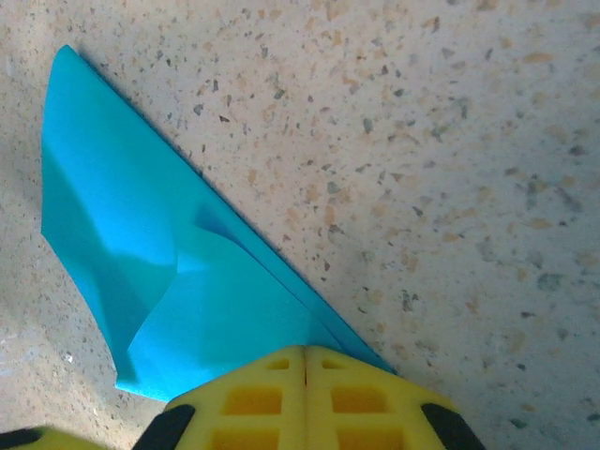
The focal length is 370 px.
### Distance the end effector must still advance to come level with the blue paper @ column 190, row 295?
approximately 1.2 inches

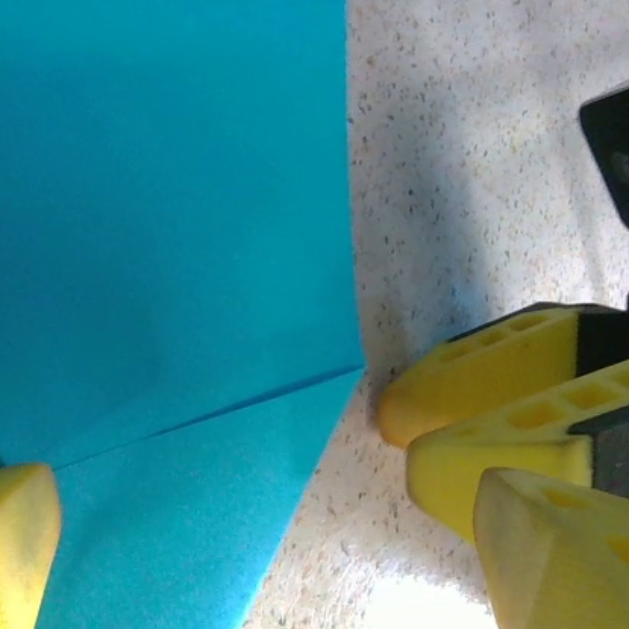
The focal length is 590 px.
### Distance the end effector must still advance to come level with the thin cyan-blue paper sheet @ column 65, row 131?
approximately 1.4 inches

